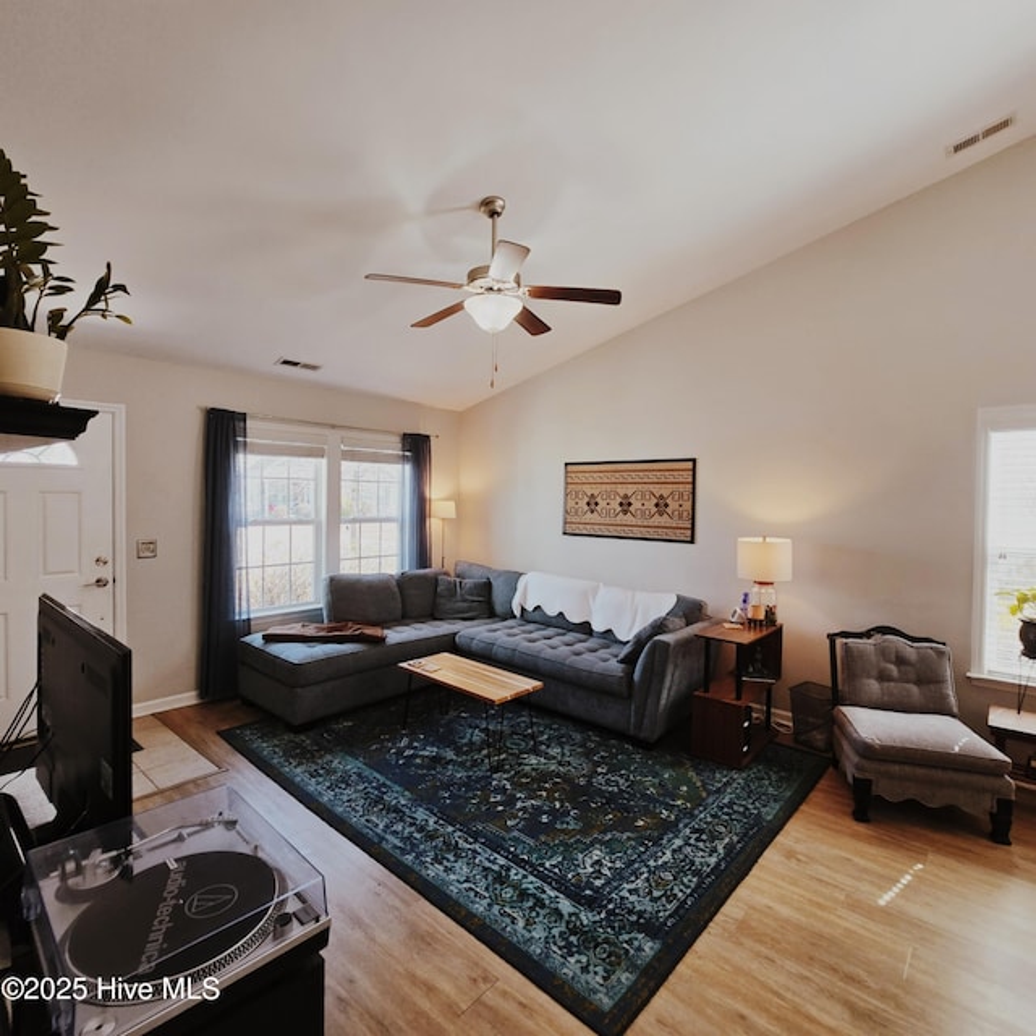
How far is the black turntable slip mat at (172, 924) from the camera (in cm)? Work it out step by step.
Endpoints: (66, 952), (278, 882)
True span ≈ 31.8 cm
Span in the image = √((278 - 66)² + (952 - 882)²) = 223 px
Focal length ≈ 570 px
Depth = focal length × true span / span in the image = 570 × 31.8 / 223 = 81.3 cm
